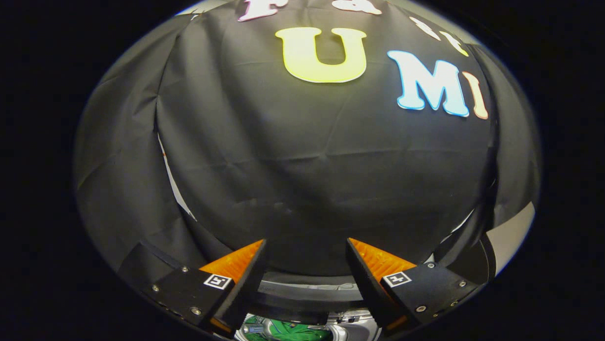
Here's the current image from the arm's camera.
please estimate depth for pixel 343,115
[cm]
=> about 47.7 centimeters
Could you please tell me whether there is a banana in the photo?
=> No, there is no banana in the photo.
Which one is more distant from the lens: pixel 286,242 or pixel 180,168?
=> pixel 286,242
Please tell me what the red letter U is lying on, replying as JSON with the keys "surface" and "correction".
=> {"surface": "black cloth", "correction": "The letter U is yellow, not red."}
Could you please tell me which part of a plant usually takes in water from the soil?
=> The roots
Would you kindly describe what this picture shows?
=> A wide-angle view shows a gripper with two orange-lined fingers facing a black cloth on which several colourful letters are placed.
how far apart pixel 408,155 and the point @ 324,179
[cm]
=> about 33.3 centimeters
